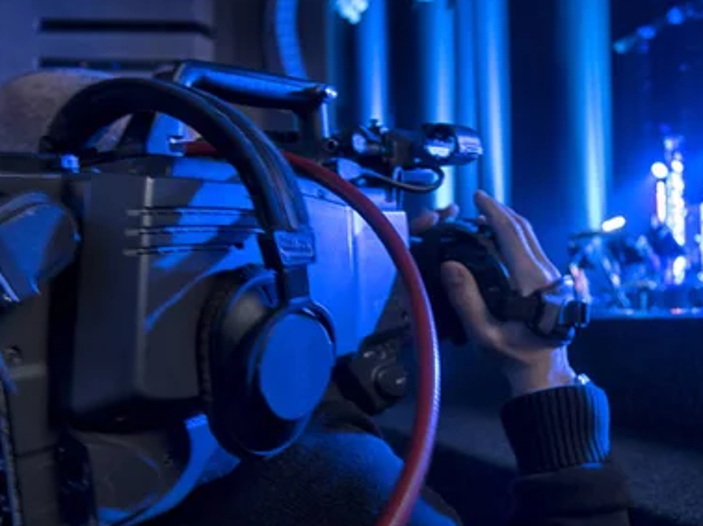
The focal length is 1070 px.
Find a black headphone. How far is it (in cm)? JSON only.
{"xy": [250, 302], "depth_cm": 57.1}
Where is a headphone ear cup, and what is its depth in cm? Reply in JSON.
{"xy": [263, 365], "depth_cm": 56.0}
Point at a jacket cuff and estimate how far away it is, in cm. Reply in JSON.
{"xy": [558, 428], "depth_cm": 77.2}
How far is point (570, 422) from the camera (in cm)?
77.4
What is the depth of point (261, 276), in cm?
57.9
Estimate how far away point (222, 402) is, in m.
0.563
